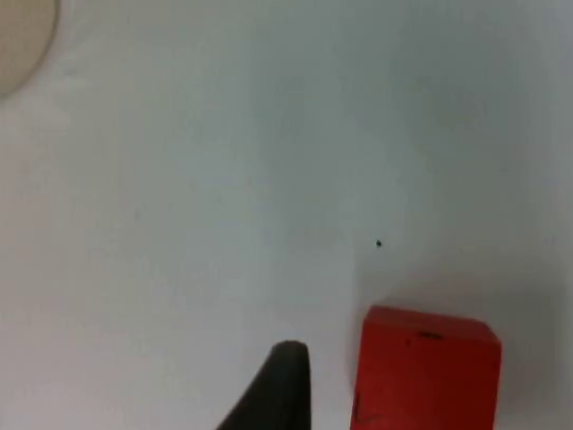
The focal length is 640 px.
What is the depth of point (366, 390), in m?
0.23
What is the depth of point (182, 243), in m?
0.29
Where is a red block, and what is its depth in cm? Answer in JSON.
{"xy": [428, 369], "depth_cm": 23.1}
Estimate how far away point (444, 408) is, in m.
0.23
